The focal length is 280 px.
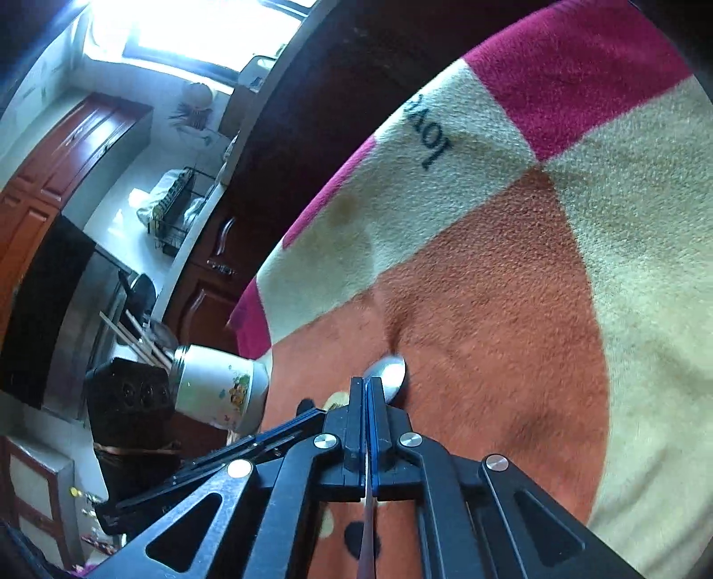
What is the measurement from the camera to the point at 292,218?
3.800 feet

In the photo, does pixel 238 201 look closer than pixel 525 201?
No

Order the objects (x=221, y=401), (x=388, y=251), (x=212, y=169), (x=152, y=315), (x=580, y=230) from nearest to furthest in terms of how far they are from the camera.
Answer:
(x=580, y=230) → (x=388, y=251) → (x=221, y=401) → (x=152, y=315) → (x=212, y=169)

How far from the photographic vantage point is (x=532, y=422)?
80mm

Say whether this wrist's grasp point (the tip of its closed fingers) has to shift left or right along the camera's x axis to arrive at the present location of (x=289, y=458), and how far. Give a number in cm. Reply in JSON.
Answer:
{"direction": "left", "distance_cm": 2.1}

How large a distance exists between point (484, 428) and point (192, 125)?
1896 millimetres

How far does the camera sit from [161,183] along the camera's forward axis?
3.653ft

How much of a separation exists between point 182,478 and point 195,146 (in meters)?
1.96

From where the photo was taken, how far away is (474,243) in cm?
12.4

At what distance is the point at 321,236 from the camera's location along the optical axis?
0.765ft

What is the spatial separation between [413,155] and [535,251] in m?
0.10

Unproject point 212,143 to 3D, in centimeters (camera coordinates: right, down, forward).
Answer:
(-91.8, -108.4, 129.2)

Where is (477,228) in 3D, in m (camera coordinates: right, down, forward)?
(0.059, -0.044, 0.123)

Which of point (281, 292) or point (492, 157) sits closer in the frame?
point (492, 157)

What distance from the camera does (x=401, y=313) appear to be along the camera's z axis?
161mm

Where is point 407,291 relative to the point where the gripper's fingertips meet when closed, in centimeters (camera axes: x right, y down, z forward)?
(2.7, -5.1, 3.2)

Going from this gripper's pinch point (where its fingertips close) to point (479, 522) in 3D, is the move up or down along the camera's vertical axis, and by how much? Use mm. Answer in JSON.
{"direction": "down", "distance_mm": 19}

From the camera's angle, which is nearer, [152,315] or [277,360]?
[277,360]

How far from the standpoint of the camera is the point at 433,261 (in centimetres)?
14.7

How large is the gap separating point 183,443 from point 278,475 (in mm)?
917

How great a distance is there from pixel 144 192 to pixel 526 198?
1.93m

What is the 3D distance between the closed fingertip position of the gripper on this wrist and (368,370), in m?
0.04

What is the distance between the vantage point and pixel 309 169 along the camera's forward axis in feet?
2.97

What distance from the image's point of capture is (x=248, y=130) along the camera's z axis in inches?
28.78

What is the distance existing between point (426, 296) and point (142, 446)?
0.638ft

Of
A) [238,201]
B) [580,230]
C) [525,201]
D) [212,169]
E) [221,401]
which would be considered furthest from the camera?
[212,169]

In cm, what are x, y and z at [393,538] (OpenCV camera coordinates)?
(1.7, 11.1, 10.4)
